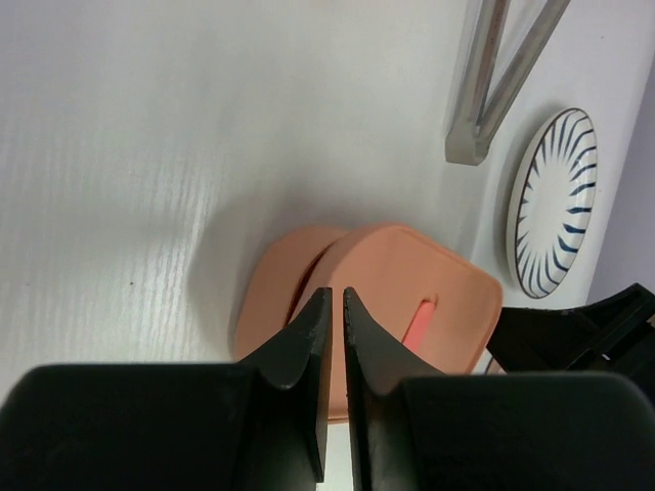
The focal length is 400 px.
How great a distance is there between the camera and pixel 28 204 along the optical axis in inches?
5.61

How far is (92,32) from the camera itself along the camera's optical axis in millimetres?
144

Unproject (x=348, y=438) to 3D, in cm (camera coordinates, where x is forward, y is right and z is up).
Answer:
(29.3, 1.2, -14.2)

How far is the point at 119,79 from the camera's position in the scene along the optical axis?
15.3cm

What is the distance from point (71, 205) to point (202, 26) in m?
0.091

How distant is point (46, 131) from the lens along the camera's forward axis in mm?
141

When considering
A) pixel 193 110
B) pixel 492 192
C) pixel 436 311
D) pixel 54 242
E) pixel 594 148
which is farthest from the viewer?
pixel 594 148

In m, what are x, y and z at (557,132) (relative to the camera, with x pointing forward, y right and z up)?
(0.400, 0.227, 0.115)

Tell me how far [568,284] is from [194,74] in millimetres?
562

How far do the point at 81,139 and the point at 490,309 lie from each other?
0.867 feet

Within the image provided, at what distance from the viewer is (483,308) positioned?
281 mm

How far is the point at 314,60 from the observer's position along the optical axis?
20.8cm

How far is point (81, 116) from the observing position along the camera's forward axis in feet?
0.483

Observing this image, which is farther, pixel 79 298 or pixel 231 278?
pixel 231 278

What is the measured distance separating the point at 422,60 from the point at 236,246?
17.3 centimetres

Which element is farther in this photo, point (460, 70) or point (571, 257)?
point (571, 257)

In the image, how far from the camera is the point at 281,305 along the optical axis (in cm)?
18.2
